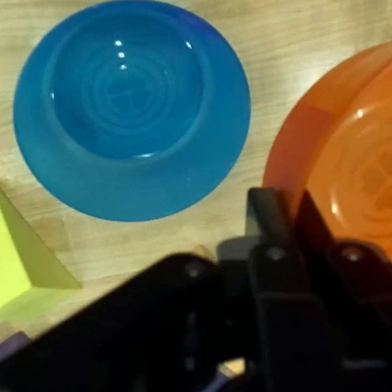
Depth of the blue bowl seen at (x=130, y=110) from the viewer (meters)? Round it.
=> 0.33 m from the camera.
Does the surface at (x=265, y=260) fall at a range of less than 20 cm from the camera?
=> Yes.
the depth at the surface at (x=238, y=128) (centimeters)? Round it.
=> Maybe 31 cm.
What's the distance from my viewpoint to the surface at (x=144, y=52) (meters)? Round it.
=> Maybe 0.31 m.
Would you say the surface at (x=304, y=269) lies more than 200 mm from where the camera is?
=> No.
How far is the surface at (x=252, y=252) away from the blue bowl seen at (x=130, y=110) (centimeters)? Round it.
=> Best guess: 21 cm.
